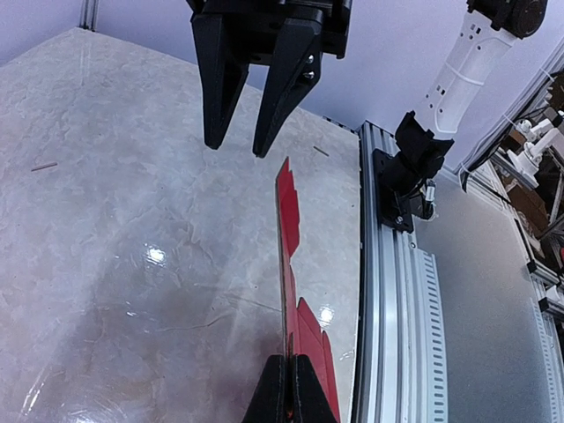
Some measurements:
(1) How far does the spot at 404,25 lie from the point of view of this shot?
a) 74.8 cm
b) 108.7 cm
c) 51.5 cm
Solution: c
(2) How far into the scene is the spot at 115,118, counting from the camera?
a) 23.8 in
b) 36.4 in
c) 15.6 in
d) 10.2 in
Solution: c
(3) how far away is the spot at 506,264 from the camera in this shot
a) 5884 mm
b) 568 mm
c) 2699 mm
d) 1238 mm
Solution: b
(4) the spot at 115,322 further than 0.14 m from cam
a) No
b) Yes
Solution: b
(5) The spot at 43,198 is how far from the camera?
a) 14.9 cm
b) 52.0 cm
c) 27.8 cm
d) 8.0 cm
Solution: c
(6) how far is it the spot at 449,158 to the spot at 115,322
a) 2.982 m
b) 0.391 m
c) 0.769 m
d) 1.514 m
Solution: c
